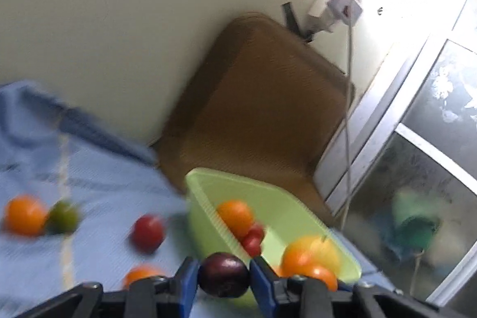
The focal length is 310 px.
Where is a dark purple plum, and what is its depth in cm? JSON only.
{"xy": [224, 275], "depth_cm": 14.1}
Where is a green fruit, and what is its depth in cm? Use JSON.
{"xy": [63, 217], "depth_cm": 21.2}
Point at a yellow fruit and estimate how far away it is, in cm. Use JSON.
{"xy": [319, 252], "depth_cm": 29.0}
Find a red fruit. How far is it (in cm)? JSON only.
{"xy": [149, 232], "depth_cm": 25.2}
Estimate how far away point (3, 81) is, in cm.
28.6
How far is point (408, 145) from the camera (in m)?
0.589
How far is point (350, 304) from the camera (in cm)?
9.2
